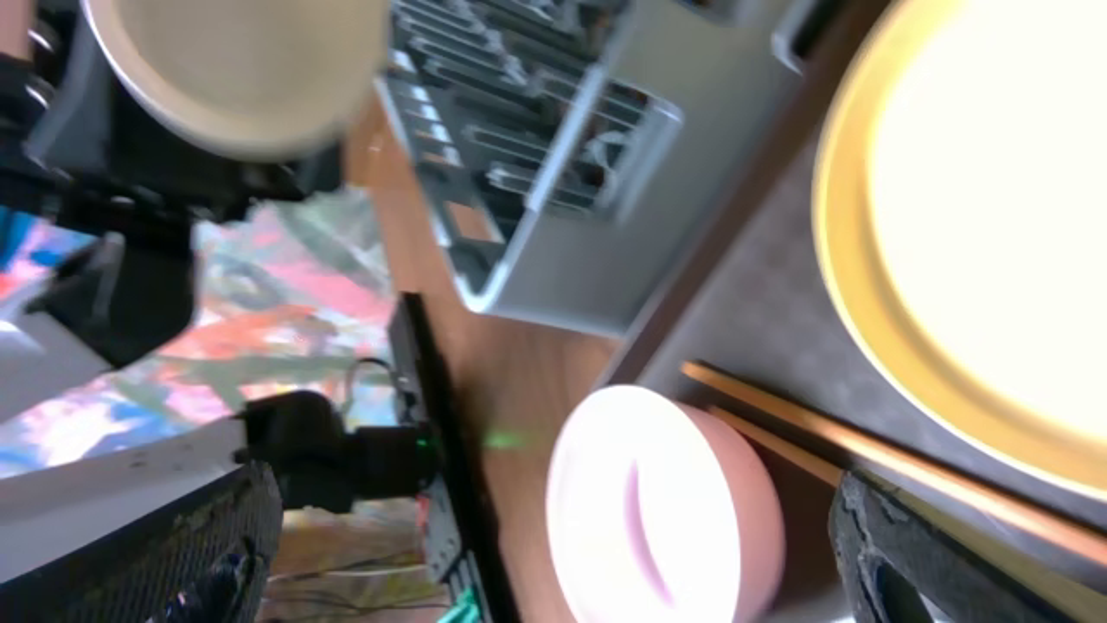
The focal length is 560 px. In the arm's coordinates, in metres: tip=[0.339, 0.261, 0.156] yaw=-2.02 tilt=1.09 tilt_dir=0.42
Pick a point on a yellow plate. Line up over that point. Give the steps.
Yellow plate: pixel (959, 239)
Going straight down, the gripper lands at: (955, 466)
Gap right in the picture ≈ 0.009 m
Gap up in the picture ≈ 0.075 m
Picture right, in the arm's axes = (cos(yaw), sin(yaw)) = (cos(-2.02), sin(-2.02)) = (-0.434, -0.901)
Picture up, in the arm's axes = (-sin(yaw), cos(yaw)) = (0.901, -0.434)
Move = gap right × picture right + gap up × picture up = 0.009 × (-0.434, -0.901) + 0.075 × (0.901, -0.434) = (0.064, -0.041) m
Goal = tip + move = (0.339, 0.261) + (0.064, -0.041) = (0.403, 0.220) m
Length of the move = √(0.064² + (-0.041)²) = 0.076 m
Lined up to begin with (within 0.02 m)? 0.076 ≥ 0.02, so no
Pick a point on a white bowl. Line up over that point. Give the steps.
White bowl: pixel (663, 507)
Going straight down, the gripper lands at: (955, 466)
Gap right in the picture ≈ -0.132 m
Gap up in the picture ≈ -0.032 m
Picture right, in the arm's axes = (cos(yaw), sin(yaw)) = (cos(-2.02), sin(-2.02)) = (-0.434, -0.901)
Picture up, in the arm's axes = (-sin(yaw), cos(yaw)) = (0.901, -0.434)
Move = gap right × picture right + gap up × picture up = -0.132 × (-0.434, -0.901) + (-0.032) × (0.901, -0.434) = (0.028, 0.133) m
Goal = tip + move = (0.339, 0.261) + (0.028, 0.133) = (0.367, 0.394) m
Length of the move = √(0.028² + 0.133²) = 0.136 m
Lined up to begin with (within 0.02 m)? 0.136 ≥ 0.02, so no
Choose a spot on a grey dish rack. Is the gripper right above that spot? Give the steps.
Grey dish rack: pixel (582, 109)
Going straight down, the gripper lands at: (955, 466)
Gap right in the picture ≈ -0.079 m
Gap up in the picture ≈ 0.133 m
Picture right, in the arm's axes = (cos(yaw), sin(yaw)) = (cos(-2.02), sin(-2.02)) = (-0.434, -0.901)
Picture up, in the arm's axes = (-sin(yaw), cos(yaw)) = (0.901, -0.434)
Move = gap right × picture right + gap up × picture up = -0.079 × (-0.434, -0.901) + 0.133 × (0.901, -0.434) = (0.154, 0.013) m
Goal = tip + move = (0.339, 0.261) + (0.154, 0.013) = (0.493, 0.274) m
Length of the move = √(0.154² + 0.013²) = 0.155 m
Lined up (within 0.02 m)? 0.155 ≥ 0.02, so no
